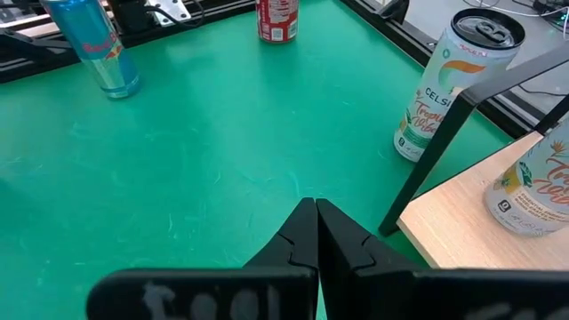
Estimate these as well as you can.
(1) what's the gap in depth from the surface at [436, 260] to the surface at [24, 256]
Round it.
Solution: The surface at [24, 256] sits 5 cm further back.
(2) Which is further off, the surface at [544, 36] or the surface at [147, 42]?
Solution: The surface at [544, 36] is more distant.
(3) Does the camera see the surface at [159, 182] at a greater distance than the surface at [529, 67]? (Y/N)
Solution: Y
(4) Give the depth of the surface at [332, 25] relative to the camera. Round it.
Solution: Depth: 50 cm.
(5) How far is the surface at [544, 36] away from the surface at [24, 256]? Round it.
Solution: It's about 271 cm.
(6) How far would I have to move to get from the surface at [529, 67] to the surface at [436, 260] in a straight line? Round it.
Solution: It comes to 15 cm.
